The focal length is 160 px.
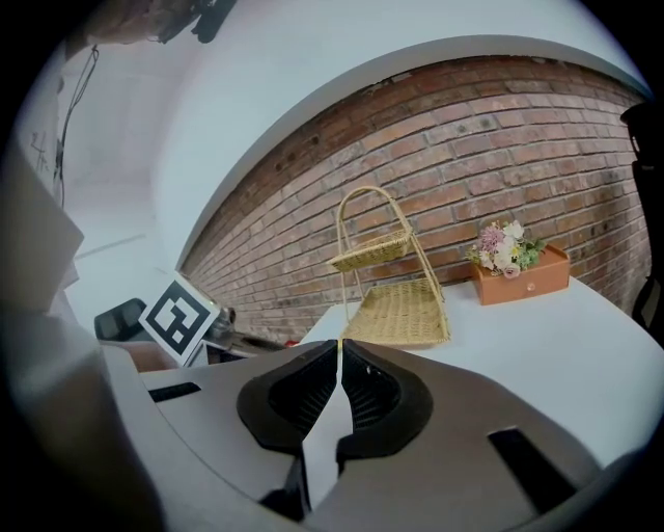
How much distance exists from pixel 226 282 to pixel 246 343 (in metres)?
1.154

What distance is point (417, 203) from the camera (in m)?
0.421

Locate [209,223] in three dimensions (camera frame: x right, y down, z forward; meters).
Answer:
(-0.952, -0.294, 0.931)

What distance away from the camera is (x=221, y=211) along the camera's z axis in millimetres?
822

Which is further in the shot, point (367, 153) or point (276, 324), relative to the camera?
point (276, 324)

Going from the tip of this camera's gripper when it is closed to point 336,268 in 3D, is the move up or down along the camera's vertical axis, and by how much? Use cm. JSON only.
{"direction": "up", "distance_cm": 4.4}

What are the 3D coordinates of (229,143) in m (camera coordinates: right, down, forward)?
(-0.443, -0.484, 0.462)

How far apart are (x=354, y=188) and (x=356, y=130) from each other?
19.8 cm

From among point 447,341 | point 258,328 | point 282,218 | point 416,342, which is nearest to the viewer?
point 416,342

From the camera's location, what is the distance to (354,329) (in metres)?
0.368

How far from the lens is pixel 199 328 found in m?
0.106

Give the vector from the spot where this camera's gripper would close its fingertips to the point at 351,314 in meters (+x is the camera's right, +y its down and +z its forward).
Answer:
(0.046, 0.120, 0.421)

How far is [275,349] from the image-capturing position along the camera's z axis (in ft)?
0.639

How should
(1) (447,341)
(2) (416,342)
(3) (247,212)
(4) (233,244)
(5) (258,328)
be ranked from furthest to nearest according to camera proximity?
(5) (258,328) > (4) (233,244) > (3) (247,212) > (1) (447,341) > (2) (416,342)

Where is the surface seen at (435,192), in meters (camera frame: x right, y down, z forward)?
(0.276, -0.207, 0.391)

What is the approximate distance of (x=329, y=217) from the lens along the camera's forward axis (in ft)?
1.804

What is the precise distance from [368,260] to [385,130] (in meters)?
0.426

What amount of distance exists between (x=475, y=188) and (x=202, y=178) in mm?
1145

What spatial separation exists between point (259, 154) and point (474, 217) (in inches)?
30.53

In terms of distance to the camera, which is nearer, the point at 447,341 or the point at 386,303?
the point at 447,341

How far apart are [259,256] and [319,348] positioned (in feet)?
2.596

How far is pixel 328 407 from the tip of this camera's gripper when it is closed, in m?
0.227

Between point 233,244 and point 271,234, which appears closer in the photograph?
point 271,234

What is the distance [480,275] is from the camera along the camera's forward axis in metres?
0.287

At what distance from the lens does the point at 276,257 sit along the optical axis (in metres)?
0.718

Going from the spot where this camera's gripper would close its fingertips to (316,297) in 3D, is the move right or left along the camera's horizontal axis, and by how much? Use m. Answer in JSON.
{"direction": "left", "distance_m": 0.095}

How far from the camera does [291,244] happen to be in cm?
65.9
